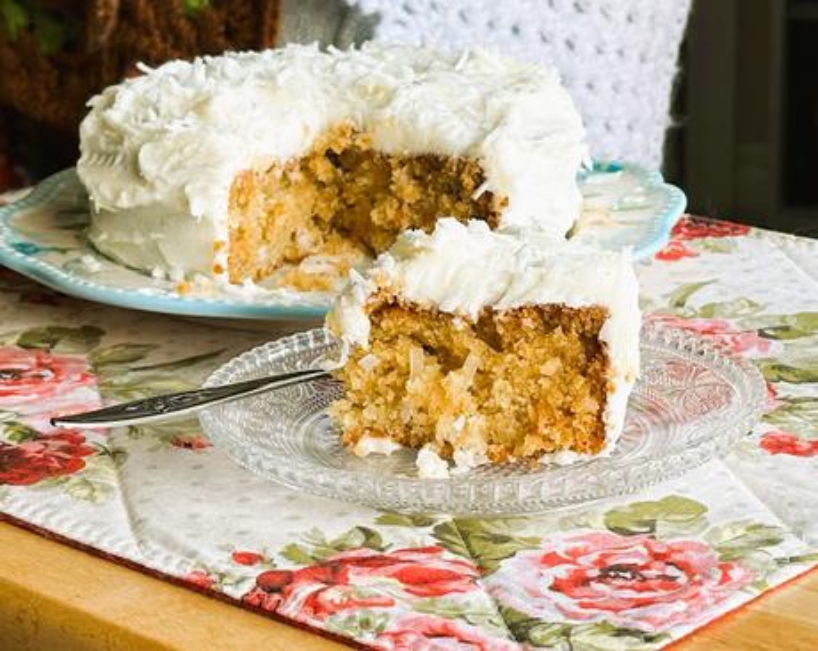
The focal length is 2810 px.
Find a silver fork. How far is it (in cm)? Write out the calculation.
Pixel: (184, 401)
Endpoints: (56, 425), (326, 372)
Span in pixels = √((326 − 56)² + (425 − 372)²) = 275 px
Physical span ≈ 9.5 cm
Distance = focal length × physical span ÷ span in pixels = 2810 × 9.5 ÷ 275 = 97.1 cm
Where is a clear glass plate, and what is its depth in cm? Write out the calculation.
Pixel: (649, 442)
Endpoints: (217, 442), (751, 425)
Span in pixels = √((751 − 217)² + (442 − 425)²) = 534 px
Physical span ≈ 18.2 cm
Distance = focal length × physical span ÷ span in pixels = 2810 × 18.2 ÷ 534 = 95.8 cm
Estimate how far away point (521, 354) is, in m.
0.967
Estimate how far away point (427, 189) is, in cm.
123.0
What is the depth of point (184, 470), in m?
0.977
